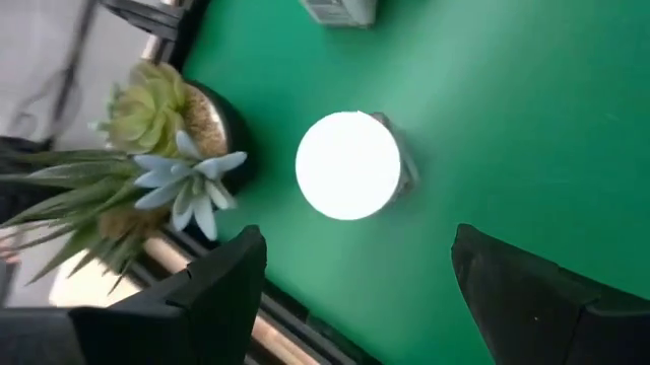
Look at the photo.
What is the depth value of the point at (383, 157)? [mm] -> 135 mm.
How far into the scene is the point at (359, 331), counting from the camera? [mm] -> 259 mm.
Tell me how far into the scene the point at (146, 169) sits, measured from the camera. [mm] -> 193 mm.
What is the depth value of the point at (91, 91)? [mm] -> 347 mm.
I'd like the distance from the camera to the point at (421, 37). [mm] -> 228 mm.
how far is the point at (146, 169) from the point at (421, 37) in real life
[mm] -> 200 mm.
